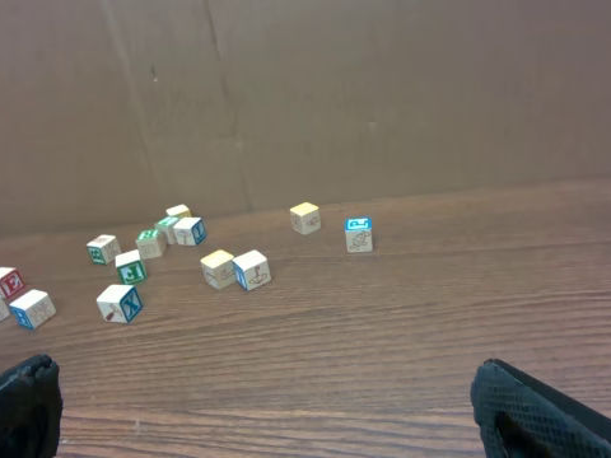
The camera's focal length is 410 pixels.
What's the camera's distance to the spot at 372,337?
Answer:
36.3 centimeters
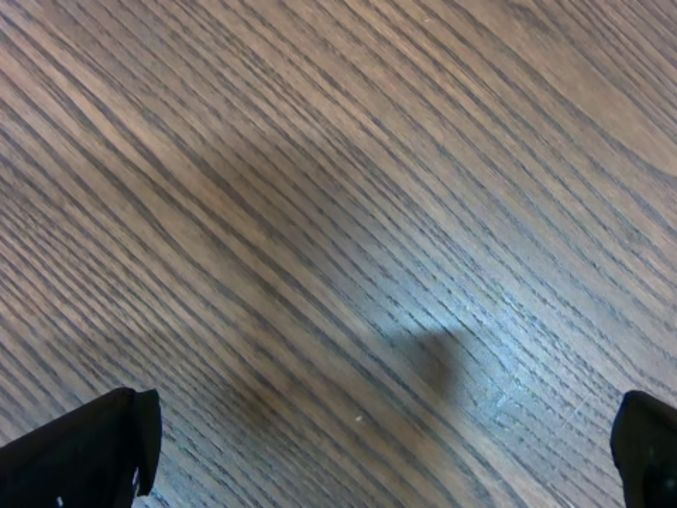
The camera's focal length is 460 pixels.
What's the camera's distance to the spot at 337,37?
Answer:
15.8 centimeters
